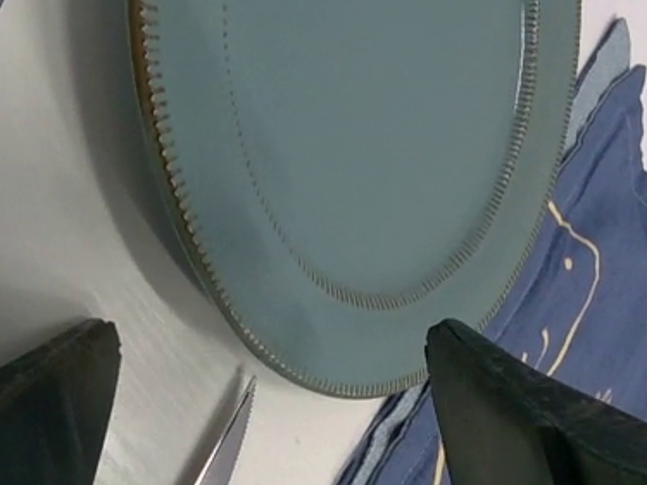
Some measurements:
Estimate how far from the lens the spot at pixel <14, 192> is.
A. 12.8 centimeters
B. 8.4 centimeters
A
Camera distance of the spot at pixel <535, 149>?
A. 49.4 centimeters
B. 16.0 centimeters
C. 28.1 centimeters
C
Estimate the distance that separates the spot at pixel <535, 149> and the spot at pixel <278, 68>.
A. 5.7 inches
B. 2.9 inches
A
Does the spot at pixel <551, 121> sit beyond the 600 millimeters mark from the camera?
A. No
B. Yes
A
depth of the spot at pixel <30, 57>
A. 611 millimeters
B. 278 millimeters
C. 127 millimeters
C
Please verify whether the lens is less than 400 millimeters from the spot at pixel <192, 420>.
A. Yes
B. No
A
